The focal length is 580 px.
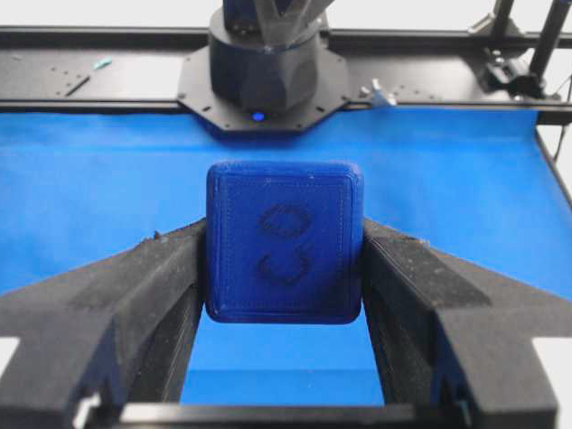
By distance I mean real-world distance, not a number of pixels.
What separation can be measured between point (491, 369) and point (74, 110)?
0.653m

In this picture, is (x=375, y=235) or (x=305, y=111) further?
(x=305, y=111)

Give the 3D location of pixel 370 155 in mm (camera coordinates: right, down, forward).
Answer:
(93, -65, 637)

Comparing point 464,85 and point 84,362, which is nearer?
point 84,362

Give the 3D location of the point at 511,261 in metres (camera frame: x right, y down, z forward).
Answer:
(0.212, 0.044, 0.542)

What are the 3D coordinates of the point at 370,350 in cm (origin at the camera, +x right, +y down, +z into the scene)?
(6.9, 11.1, 47.1)

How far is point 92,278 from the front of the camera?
0.108 metres

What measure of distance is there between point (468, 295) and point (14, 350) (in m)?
0.075

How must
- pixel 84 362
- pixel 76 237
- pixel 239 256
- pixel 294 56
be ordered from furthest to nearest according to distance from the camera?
pixel 294 56, pixel 76 237, pixel 239 256, pixel 84 362

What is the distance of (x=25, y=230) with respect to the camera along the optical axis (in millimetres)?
549

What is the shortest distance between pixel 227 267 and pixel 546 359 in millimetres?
76

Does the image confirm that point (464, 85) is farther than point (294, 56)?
Yes

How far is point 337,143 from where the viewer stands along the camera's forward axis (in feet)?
2.123

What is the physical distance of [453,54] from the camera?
793 millimetres

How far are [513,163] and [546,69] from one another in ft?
0.618

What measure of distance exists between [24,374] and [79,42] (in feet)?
2.572

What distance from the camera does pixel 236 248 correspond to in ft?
0.460

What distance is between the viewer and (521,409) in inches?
2.98

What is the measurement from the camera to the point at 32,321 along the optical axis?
9.1 cm

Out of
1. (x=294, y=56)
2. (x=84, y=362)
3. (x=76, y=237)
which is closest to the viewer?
(x=84, y=362)

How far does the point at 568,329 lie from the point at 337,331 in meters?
0.402

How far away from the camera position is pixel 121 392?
9.5 centimetres

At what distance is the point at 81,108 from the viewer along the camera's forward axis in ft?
2.158
